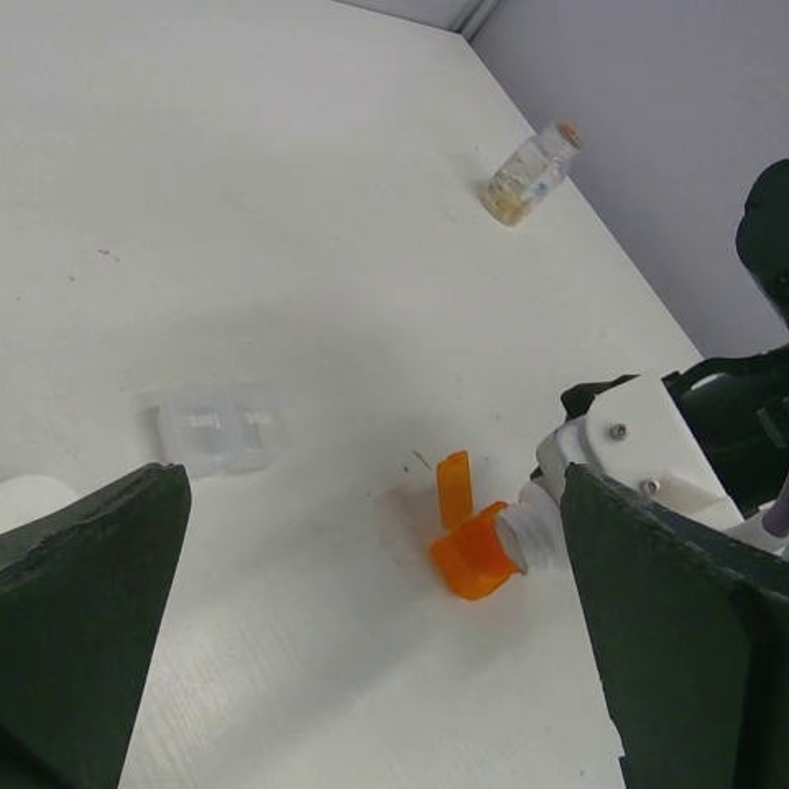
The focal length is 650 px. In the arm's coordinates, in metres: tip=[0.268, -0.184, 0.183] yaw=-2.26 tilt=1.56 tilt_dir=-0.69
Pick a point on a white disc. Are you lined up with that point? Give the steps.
White disc: at (32, 497)
Going straight down, the gripper lands at: (155, 661)
Error right in the picture ≈ -0.066 m
Error up in the picture ≈ 0.053 m
Picture right, in the arm's axes = (cos(yaw), sin(yaw)) = (cos(-2.26), sin(-2.26)) = (-0.636, -0.772)
Picture up, in the arm's axes = (-sin(yaw), cos(yaw)) = (0.772, -0.636)
Move = error right × picture right + error up × picture up = -0.066 × (-0.636, -0.772) + 0.053 × (0.772, -0.636) = (0.083, 0.017) m
Target = tip + move = (0.268, -0.184) + (0.083, 0.017) = (0.351, -0.167) m
Distance to move = √(0.083² + 0.017²) = 0.085 m
Lined up (within 0.02 m)? 0.085 ≥ 0.02, so no
